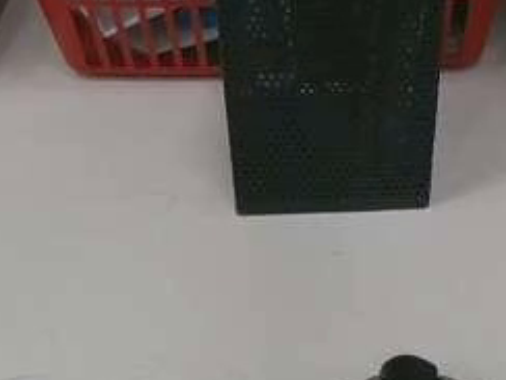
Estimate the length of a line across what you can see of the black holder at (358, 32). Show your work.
Real size ≈ 7.0 cm
Opposite edges: (220, 32), (440, 32)
Size in the image = 440 − 220 = 220 px
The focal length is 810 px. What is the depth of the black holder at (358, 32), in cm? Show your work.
Distance from the camera = focal length × real size / size in the image = 810 × 7.0 / 220 = 25.8 cm
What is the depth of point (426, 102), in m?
0.275
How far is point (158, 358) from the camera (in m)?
0.246
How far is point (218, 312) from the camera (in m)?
0.260
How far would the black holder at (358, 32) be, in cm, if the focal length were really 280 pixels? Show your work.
Distance from the camera = focal length × real size / size in the image = 280 × 7.0 / 220 = 8.9 cm
